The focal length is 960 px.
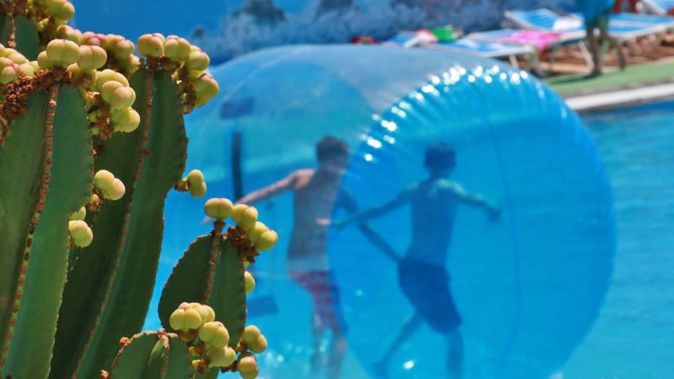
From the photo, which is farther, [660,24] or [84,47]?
[660,24]

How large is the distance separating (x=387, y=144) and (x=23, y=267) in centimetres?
301

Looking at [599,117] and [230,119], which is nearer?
[230,119]

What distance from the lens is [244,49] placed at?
588 inches

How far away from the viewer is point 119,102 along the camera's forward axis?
126 centimetres

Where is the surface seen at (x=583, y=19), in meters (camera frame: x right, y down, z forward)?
(4.22, -2.91, 16.39)

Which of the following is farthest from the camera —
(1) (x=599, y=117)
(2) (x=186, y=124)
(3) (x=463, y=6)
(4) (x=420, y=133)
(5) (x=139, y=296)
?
(3) (x=463, y=6)

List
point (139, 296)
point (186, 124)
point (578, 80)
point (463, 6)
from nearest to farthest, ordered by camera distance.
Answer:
point (139, 296)
point (186, 124)
point (578, 80)
point (463, 6)

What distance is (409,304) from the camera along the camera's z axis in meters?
4.18

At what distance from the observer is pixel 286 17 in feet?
50.3

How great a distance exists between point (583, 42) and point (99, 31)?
299 inches

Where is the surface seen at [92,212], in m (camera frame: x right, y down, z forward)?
(-0.41, 0.04, 1.61)

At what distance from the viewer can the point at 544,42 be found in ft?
47.2

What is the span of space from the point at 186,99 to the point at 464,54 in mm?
3364

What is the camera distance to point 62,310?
5.20 feet

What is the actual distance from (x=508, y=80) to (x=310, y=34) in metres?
11.3

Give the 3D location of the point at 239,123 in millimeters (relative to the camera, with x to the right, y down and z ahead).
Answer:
(-484, -332, 4773)

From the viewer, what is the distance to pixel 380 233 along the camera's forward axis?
4.14 meters

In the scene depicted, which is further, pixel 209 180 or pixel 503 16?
pixel 503 16

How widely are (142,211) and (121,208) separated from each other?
0.04 m

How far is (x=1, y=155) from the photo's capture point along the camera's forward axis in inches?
49.8

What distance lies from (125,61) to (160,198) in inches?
9.6

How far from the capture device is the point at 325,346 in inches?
168
